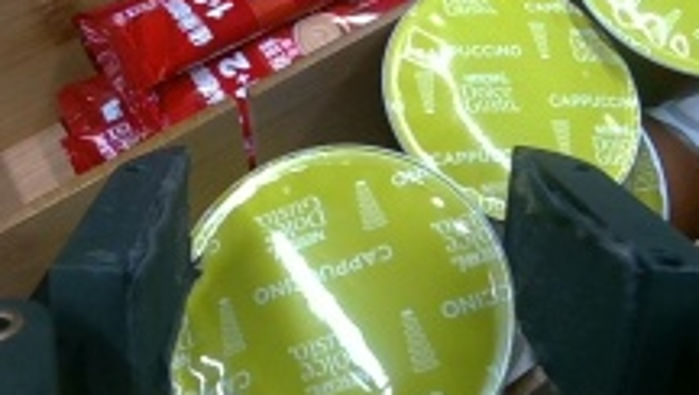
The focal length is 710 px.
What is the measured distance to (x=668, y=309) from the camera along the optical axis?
6.9cm

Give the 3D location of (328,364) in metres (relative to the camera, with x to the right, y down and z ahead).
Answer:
(-0.003, 0.019, 0.084)

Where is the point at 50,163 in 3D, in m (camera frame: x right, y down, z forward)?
(-0.088, -0.010, 0.200)

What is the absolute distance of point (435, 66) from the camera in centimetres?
13.8

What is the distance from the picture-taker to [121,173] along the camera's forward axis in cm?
8.8

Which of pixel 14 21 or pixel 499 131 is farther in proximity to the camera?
pixel 14 21

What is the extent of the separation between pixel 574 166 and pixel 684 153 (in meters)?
0.082

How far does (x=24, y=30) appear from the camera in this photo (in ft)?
0.561

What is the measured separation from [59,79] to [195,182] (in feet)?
0.249

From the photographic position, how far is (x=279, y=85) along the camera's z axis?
0.443 feet

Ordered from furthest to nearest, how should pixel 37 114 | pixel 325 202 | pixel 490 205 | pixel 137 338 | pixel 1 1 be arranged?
pixel 37 114, pixel 1 1, pixel 490 205, pixel 325 202, pixel 137 338

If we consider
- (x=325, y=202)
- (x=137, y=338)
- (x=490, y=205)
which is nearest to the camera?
(x=137, y=338)

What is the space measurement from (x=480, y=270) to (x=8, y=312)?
0.054 metres

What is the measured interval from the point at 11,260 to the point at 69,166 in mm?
82

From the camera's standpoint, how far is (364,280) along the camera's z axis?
8.8 cm

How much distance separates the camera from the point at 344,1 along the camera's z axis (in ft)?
0.570

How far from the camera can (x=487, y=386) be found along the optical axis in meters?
0.084

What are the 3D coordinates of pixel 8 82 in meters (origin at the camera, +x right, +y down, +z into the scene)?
(-0.092, -0.031, 0.181)

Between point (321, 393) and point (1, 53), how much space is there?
0.138 meters

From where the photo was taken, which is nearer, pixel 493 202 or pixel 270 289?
pixel 270 289

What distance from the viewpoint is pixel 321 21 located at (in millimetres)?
170

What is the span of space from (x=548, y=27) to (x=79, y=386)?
116 millimetres

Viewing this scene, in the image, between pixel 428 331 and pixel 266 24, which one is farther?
pixel 266 24
